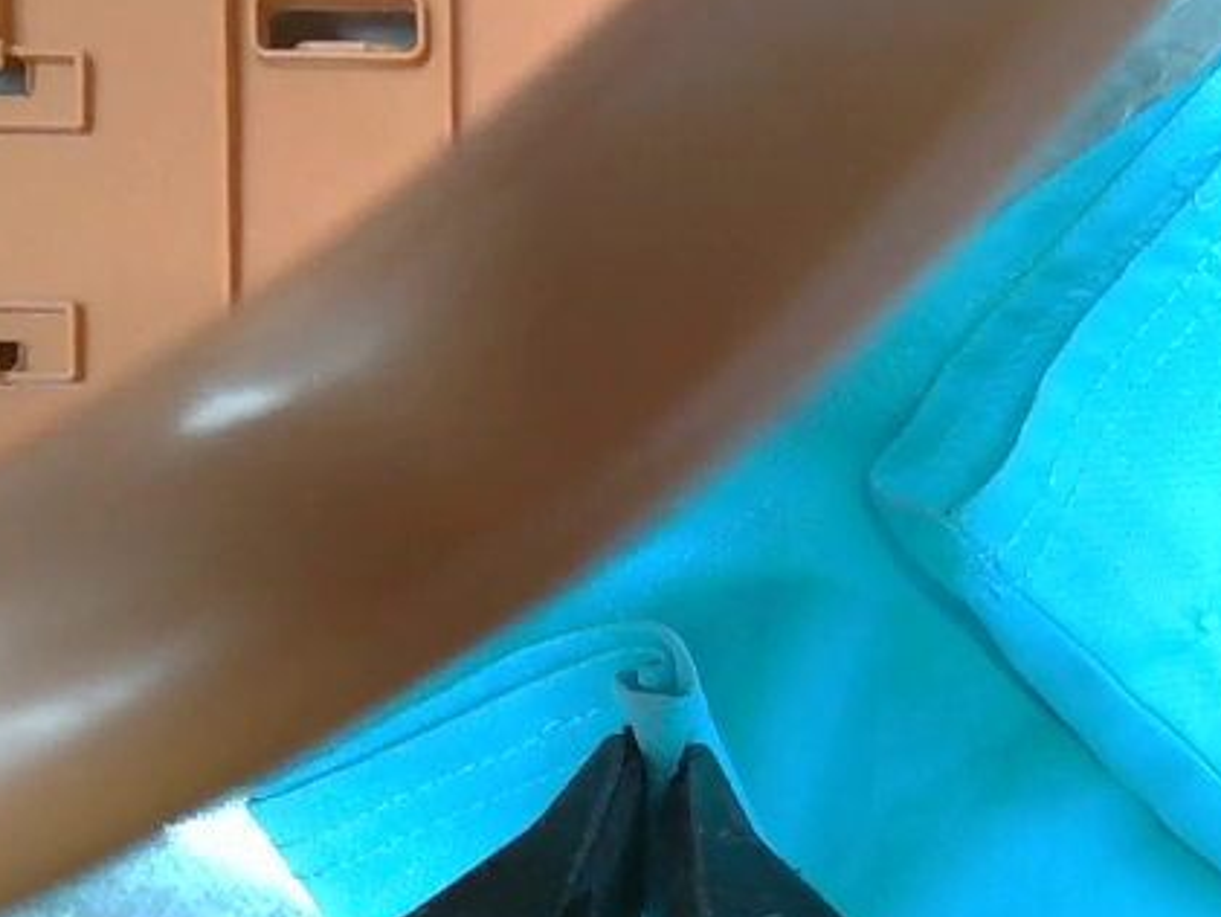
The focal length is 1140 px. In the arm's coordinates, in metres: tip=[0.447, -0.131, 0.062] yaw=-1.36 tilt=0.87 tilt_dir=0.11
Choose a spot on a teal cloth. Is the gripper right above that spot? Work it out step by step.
Teal cloth: pixel (1187, 564)
Going straight down, the gripper lands at: (641, 735)
Offset right in the picture ≈ 0.094 m
Offset up in the picture ≈ 0.029 m
Picture right, in the arm's axes = (cos(yaw), sin(yaw)) = (cos(-1.36), sin(-1.36)) = (0.209, -0.978)
Picture up, in the arm's axes = (-sin(yaw), cos(yaw)) = (0.978, 0.209)
Move = offset right × picture right + offset up × picture up = 0.094 × (0.209, -0.978) + 0.029 × (0.978, 0.209) = (0.048, -0.086) m
Goal = tip + move = (0.447, -0.131) + (0.048, -0.086) = (0.495, -0.217) m
Distance to move = √(0.048² + (-0.086)²) = 0.098 m
Lined up (within 0.02 m)? 0.098 ≥ 0.02, so no
